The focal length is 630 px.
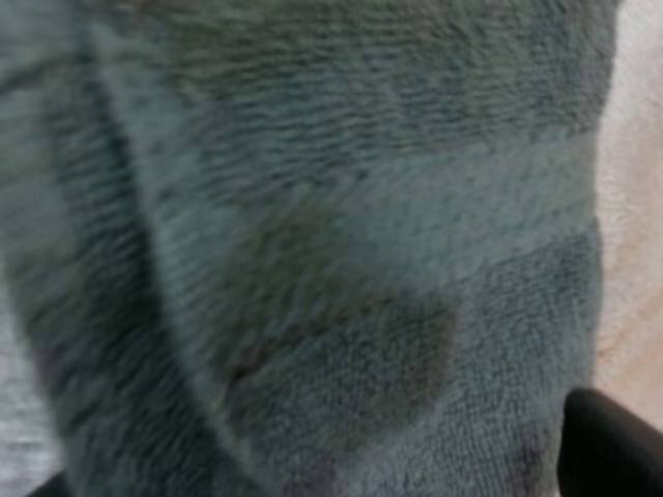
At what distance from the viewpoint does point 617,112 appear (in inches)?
8.28

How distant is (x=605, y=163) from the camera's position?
8.38 inches

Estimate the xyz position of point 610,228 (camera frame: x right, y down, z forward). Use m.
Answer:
(0.095, -0.011, 0.227)

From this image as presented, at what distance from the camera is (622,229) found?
23.4cm

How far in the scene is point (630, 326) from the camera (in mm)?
262

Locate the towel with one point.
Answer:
[312, 207]

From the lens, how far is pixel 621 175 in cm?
22.4

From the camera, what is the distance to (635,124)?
0.734ft

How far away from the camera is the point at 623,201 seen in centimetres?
23.0

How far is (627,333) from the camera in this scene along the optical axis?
26.0 cm

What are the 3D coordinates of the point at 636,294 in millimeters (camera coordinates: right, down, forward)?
(119, 14, 259)
